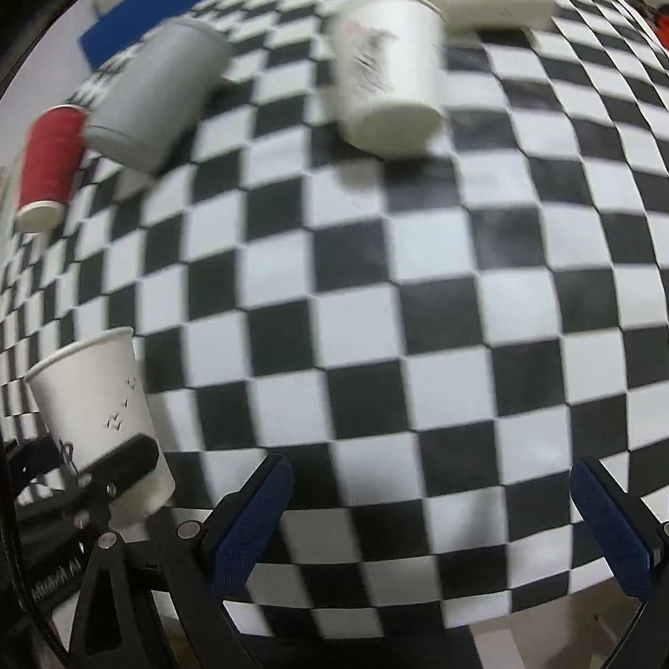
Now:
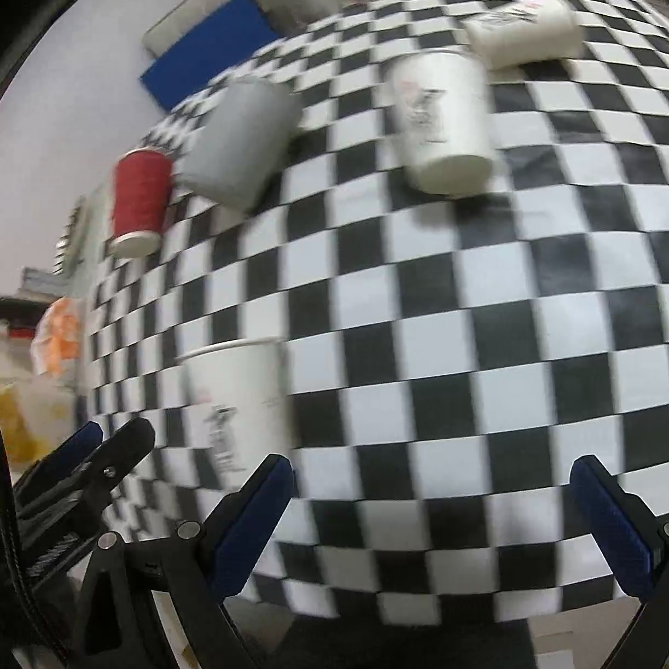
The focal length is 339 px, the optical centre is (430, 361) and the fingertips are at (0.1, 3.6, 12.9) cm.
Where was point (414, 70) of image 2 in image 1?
[365, 11]
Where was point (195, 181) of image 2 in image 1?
[100, 133]
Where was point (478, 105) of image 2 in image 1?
[431, 56]
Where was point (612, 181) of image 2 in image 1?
[568, 156]
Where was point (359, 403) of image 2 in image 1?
[269, 397]
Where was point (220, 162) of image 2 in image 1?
[129, 111]
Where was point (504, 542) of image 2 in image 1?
[447, 548]
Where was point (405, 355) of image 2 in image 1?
[322, 338]
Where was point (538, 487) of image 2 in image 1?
[480, 487]
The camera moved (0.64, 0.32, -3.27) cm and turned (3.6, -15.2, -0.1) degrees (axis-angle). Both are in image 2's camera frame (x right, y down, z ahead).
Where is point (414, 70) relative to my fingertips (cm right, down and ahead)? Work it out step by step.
In image 1: (365, 11)
Lens distortion: too large to triangulate
Depth by eye: about 15.2 cm
Right of the camera: about -1.0 cm
Down from the camera: about -18.1 cm
From the fingertips = (right, down, depth) - fingertips = (-1.0, -18.1, 15.2) - (0.1, 3.6, 12.9) = (-1.1, -21.7, 2.3) cm
If I closed now, would that point be between the fingertips? no
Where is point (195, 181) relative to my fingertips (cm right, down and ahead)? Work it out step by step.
In image 1: (100, 133)
Lens distortion: too large to triangulate
Depth by eye: about 18.0 cm
Right of the camera: about -17.5 cm
Down from the camera: about -13.4 cm
From the fingertips = (right, down, depth) - fingertips = (-17.5, -13.4, 18.0) - (0.1, 3.6, 12.9) = (-17.6, -17.0, 5.1) cm
If I closed now, would that point be between the fingertips? no
